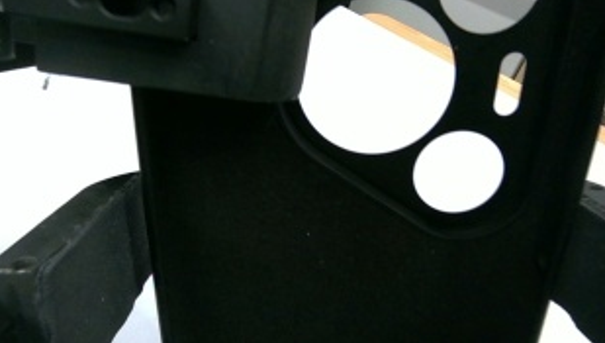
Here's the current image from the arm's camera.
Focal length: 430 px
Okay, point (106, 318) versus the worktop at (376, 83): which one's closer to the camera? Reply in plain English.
Going with point (106, 318).
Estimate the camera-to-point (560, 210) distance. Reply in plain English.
Approximately 7.7 cm.
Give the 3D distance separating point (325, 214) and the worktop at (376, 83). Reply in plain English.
About 35.0 cm apart.
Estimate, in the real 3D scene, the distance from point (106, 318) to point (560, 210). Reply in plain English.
8.2 cm or so.
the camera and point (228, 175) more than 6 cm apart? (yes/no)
yes
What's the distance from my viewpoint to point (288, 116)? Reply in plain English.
I'd estimate 8.4 cm.
